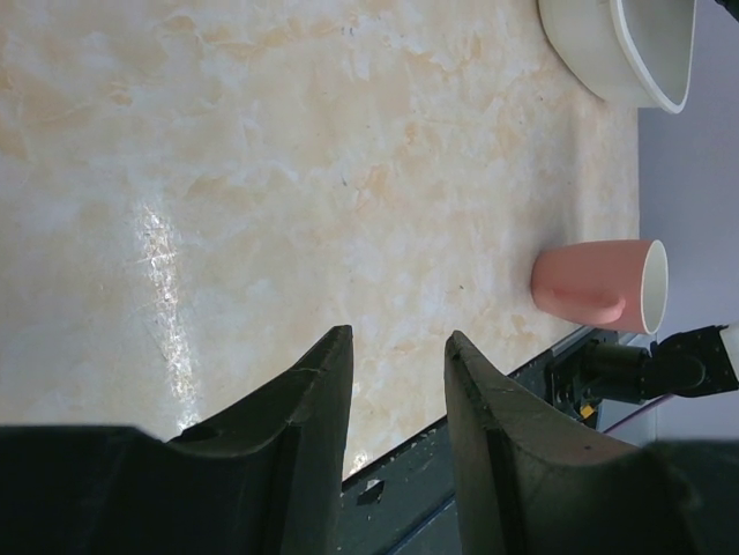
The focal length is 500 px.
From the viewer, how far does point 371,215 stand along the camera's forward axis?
1.015 ft

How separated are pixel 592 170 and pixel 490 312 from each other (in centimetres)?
27.1

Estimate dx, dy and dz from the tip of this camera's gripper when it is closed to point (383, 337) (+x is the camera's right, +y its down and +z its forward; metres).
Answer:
(0.002, 0.019, 0.174)

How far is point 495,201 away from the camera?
41.6 centimetres

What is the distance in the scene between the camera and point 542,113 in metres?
0.471

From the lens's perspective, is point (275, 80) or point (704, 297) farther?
point (704, 297)

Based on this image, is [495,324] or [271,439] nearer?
[271,439]

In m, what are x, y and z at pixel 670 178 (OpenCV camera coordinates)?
(0.459, -0.151, 0.734)

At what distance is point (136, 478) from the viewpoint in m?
0.035

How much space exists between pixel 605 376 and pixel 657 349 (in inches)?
2.43

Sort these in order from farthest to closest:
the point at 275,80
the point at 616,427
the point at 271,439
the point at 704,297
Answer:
the point at 704,297, the point at 616,427, the point at 275,80, the point at 271,439

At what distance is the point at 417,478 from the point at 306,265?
0.592 feet

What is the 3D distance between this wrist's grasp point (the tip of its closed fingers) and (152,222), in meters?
0.127

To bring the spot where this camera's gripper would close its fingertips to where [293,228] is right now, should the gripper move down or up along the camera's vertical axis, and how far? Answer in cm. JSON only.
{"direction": "up", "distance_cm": 4.5}

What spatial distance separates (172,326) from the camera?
223 millimetres

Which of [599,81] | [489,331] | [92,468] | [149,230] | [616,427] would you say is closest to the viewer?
[92,468]

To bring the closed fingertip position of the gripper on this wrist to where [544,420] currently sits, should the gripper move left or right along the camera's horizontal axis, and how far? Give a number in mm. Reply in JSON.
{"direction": "right", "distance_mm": 21}

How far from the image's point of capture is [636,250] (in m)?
0.400

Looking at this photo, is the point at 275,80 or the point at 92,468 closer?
the point at 92,468

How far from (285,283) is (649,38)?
0.583 meters

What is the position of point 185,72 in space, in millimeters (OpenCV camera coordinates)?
(-81, -90, 222)

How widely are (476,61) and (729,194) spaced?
529mm

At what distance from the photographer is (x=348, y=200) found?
0.970ft

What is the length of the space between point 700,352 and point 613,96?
271mm

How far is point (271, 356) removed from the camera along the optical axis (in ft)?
0.859

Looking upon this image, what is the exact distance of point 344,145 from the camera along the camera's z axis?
0.292 m

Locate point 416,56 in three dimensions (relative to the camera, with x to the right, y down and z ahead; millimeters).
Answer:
(32, -149, 333)
